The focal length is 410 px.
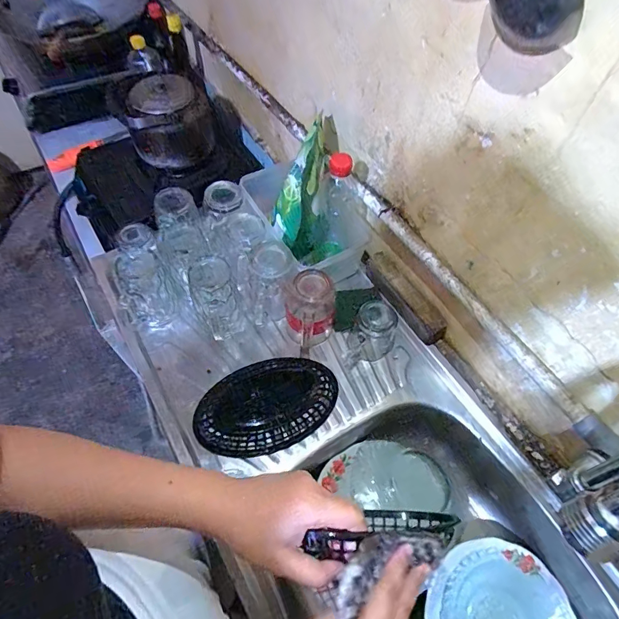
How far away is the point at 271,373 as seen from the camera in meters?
0.62

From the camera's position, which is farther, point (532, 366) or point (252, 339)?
point (252, 339)

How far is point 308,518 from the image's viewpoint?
1.073ft

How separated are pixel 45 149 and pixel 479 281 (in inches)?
49.83

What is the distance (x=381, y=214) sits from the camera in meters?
0.66

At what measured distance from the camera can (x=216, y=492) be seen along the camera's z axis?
1.119 feet

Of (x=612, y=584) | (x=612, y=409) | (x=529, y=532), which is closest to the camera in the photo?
(x=612, y=409)

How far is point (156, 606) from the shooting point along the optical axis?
355mm

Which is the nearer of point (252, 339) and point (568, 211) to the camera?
point (568, 211)

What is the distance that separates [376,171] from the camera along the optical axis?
0.66m

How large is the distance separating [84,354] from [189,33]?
1092 millimetres

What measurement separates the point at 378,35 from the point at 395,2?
0.05m

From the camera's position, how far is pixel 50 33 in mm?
1009

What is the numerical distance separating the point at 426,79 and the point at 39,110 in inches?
47.13

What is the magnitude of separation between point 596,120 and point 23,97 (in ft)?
4.59

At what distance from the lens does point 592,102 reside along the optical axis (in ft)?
1.17

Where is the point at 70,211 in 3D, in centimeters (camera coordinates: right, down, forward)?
(-56.7, -23.2, 97.3)

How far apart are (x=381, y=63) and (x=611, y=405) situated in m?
0.51

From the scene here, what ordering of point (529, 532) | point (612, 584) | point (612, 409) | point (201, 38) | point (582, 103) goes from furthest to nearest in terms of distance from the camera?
point (201, 38), point (529, 532), point (612, 584), point (612, 409), point (582, 103)

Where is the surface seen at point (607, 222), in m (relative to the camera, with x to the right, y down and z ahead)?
(0.283, -0.082, 0.390)

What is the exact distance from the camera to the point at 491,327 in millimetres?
554

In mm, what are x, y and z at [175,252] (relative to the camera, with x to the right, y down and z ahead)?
(-201, -86, 618)

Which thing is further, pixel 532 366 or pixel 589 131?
pixel 532 366
